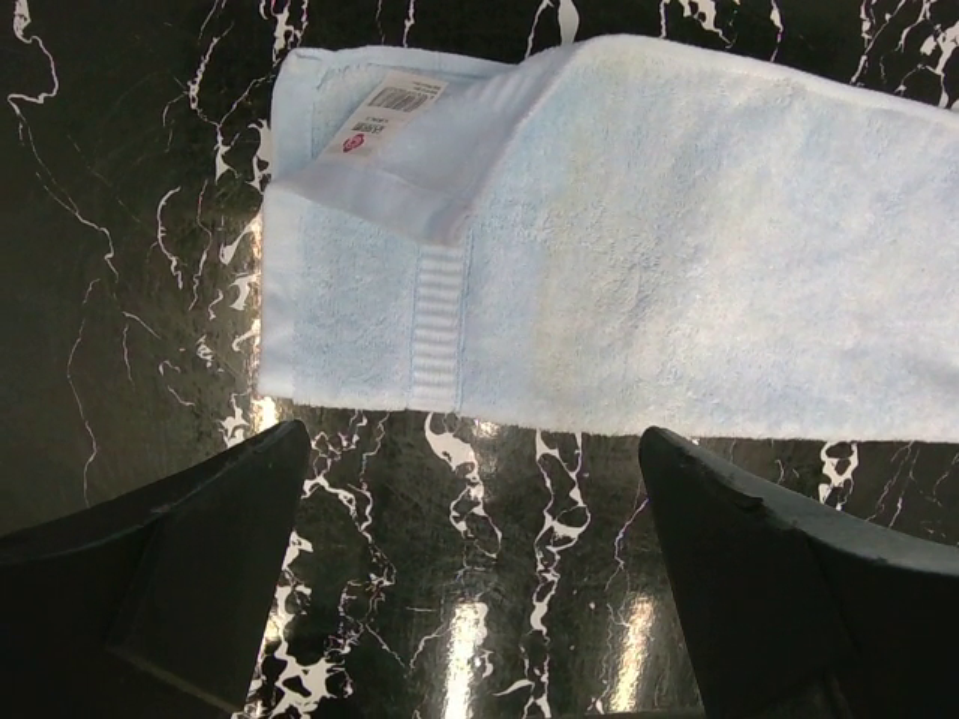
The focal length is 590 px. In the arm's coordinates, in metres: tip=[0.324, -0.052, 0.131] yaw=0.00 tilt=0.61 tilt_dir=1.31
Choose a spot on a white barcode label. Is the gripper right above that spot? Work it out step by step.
White barcode label: at (405, 96)
Going straight down, the gripper lands at: (432, 341)
Offset right in the picture ~ -0.009 m
Offset up in the picture ~ 0.096 m
Picture right, in the arm's axes = (cos(yaw), sin(yaw)) = (cos(0.00), sin(0.00)) = (1.000, 0.000)
Picture up, in the arm's axes = (-sin(yaw), cos(yaw)) = (0.000, 1.000)
Move = offset right * picture right + offset up * picture up = -0.009 * (1.000, 0.000) + 0.096 * (0.000, 1.000) = (-0.009, 0.096) m
Target = tip + move = (0.324, -0.052) + (-0.009, 0.096) = (0.315, 0.044) m
Distance to move = sqrt((-0.009)**2 + 0.096**2) = 0.096 m
Lined up (within 0.02 m)? 0.096 >= 0.02, so no
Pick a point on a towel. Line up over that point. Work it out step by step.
Towel: at (621, 235)
Going straight down, the gripper lands at: (432, 341)
Offset right in the picture ~ 0.086 m
Offset up in the picture ~ 0.044 m
Picture right, in the arm's axes = (cos(yaw), sin(yaw)) = (cos(0.00), sin(0.00)) = (1.000, 0.000)
Picture up, in the arm's axes = (-sin(yaw), cos(yaw)) = (0.000, 1.000)
Move = offset right * picture right + offset up * picture up = 0.086 * (1.000, 0.000) + 0.044 * (0.000, 1.000) = (0.086, 0.044) m
Target = tip + move = (0.324, -0.052) + (0.086, 0.044) = (0.410, -0.008) m
Distance to move = sqrt(0.086**2 + 0.044**2) = 0.097 m
Lined up before the move (within 0.02 m)? 0.097 >= 0.02, so no
